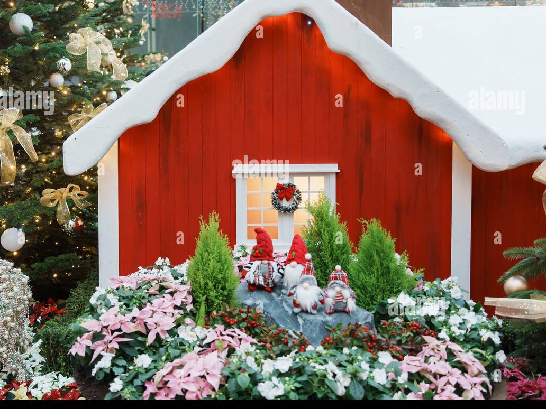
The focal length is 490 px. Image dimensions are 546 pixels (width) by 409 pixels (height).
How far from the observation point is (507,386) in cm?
468

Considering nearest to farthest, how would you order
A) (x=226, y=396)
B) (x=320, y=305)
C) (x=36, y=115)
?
(x=226, y=396)
(x=320, y=305)
(x=36, y=115)

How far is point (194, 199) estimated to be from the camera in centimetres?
556

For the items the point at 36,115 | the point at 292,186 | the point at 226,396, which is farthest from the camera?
the point at 36,115

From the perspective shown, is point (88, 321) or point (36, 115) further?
point (36, 115)

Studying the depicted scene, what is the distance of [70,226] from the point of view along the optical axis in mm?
7198

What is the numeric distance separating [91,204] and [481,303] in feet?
17.9

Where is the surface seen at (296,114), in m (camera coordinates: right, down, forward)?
(0.26, -1.03, 5.57)

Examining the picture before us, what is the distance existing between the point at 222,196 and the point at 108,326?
2.05 m

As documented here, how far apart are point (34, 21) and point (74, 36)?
1.27 m

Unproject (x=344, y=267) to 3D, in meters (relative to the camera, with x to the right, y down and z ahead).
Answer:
(0.72, 0.64, 4.99)

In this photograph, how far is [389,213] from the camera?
18.6 feet

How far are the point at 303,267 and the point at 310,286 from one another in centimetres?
29

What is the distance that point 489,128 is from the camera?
5009mm

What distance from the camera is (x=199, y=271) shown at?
4.37 metres

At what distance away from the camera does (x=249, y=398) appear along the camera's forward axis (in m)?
3.47

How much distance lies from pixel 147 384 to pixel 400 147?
3.68 metres

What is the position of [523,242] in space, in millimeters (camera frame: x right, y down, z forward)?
(2987, 450, 5950)

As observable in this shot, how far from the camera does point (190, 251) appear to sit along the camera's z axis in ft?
18.4

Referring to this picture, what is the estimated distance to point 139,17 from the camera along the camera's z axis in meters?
13.5

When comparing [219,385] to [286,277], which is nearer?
[219,385]

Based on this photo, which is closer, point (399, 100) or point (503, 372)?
point (503, 372)

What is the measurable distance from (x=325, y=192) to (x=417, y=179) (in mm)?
1051
